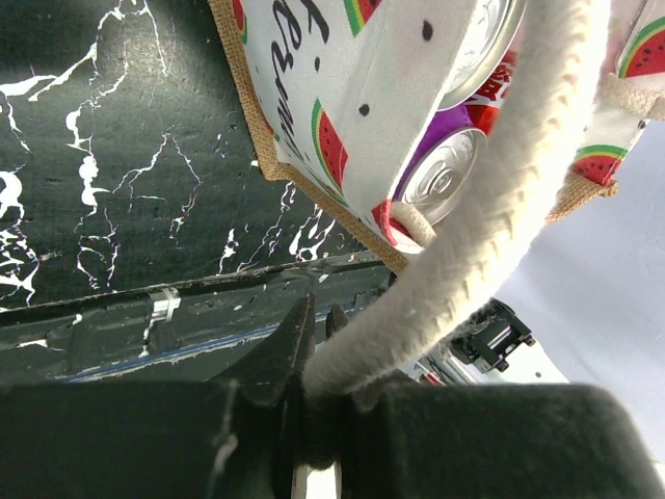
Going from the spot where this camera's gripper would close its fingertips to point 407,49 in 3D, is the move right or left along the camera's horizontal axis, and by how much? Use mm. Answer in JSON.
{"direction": "right", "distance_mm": 22}

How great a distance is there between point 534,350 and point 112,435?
0.532 m

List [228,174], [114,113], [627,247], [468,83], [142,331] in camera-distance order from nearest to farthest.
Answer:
[468,83]
[114,113]
[228,174]
[142,331]
[627,247]

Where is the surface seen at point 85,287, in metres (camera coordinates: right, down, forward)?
(-0.146, 0.021, 0.247)

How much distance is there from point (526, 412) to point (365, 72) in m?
0.099

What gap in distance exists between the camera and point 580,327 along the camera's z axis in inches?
27.95

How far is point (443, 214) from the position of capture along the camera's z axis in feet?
0.635

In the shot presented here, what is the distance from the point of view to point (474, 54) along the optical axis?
0.459 ft

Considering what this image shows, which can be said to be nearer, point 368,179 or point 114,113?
point 368,179

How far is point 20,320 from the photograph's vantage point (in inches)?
9.33

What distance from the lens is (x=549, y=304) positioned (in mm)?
744

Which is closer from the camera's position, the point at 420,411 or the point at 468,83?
the point at 420,411

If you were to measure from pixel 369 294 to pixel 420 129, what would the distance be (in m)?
0.416

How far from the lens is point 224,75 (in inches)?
8.43

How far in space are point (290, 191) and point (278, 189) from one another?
0.034ft

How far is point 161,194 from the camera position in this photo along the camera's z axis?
0.780 ft

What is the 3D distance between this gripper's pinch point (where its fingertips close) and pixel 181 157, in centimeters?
13.4

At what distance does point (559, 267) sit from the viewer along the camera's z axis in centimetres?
72.1

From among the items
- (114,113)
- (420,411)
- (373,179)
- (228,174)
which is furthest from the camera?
(228,174)

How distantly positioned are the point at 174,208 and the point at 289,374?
0.652 feet

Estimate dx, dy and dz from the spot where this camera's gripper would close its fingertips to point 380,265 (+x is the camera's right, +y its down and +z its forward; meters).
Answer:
(0.067, -0.004, 0.328)

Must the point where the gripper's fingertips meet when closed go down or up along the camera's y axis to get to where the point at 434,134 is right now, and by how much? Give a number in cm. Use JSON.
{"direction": "up", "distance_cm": 6.5}

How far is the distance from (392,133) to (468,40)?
2.8 centimetres

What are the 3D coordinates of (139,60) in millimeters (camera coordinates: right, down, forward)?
(-85, -88, 185)

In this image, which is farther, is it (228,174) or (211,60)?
(228,174)

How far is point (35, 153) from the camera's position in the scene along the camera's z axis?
0.184 meters

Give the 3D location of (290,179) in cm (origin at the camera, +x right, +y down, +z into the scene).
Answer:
(-2.4, -5.0, 27.8)
